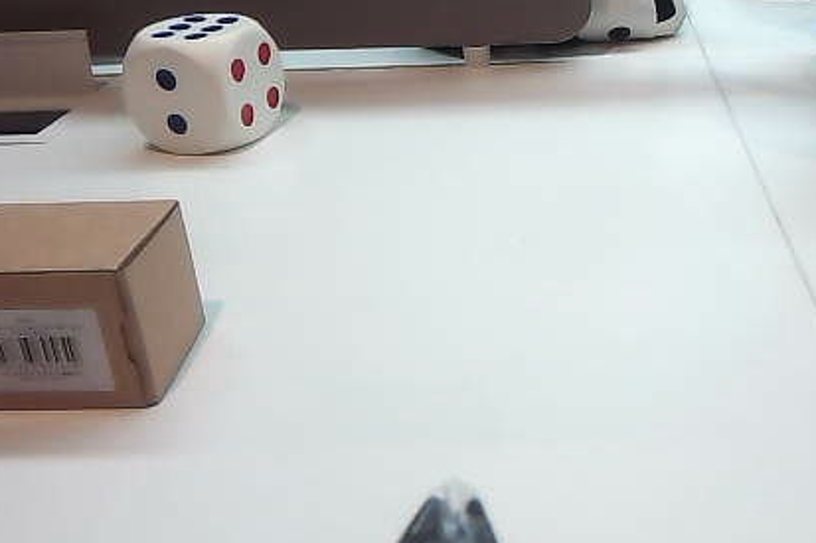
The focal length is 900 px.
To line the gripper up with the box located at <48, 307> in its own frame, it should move 19 cm to the left and 16 cm down.
